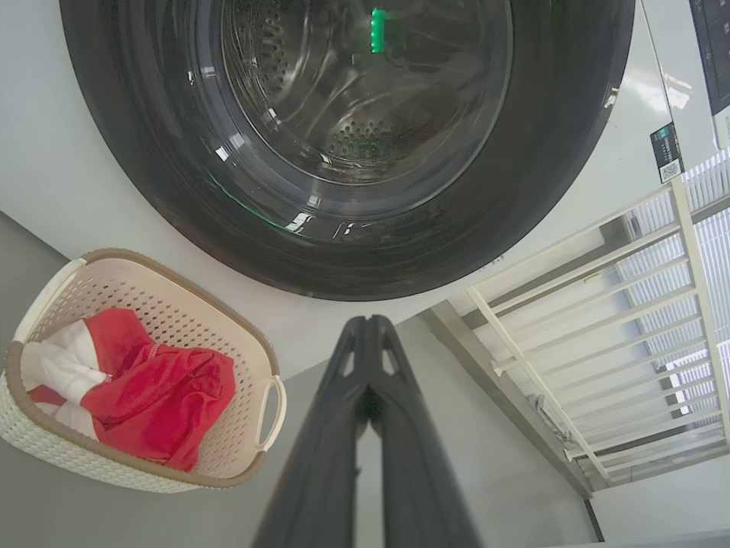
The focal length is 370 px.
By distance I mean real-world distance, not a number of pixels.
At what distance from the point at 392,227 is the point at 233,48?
245mm

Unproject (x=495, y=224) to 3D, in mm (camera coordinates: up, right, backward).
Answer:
(53, 139, -394)

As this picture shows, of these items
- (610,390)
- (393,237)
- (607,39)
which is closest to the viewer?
(607,39)

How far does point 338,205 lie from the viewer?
0.441 meters

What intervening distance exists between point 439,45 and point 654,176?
0.272 m

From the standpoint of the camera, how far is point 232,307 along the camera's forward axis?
526 millimetres

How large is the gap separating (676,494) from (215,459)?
2.602m

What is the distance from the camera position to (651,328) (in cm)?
165.2

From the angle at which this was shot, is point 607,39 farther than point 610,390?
No

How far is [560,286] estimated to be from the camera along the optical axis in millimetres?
1601

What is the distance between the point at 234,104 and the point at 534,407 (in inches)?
84.88

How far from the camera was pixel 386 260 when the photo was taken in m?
0.428

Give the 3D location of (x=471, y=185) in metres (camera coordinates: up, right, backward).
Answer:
(0.092, 0.110, -0.382)

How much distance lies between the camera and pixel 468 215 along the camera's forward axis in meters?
0.395

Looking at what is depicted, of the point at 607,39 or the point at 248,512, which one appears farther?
the point at 248,512

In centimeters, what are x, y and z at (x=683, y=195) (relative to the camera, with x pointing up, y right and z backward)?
(27.7, 112.3, -126.4)

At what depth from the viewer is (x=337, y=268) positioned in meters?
0.430

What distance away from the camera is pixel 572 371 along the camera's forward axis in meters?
1.853

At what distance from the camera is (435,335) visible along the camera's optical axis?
1.605 metres

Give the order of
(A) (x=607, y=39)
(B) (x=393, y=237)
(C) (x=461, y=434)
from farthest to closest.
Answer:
(C) (x=461, y=434) > (B) (x=393, y=237) > (A) (x=607, y=39)

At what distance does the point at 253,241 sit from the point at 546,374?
188.8 centimetres

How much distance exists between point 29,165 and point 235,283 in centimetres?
26.6

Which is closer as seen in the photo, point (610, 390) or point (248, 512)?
point (248, 512)
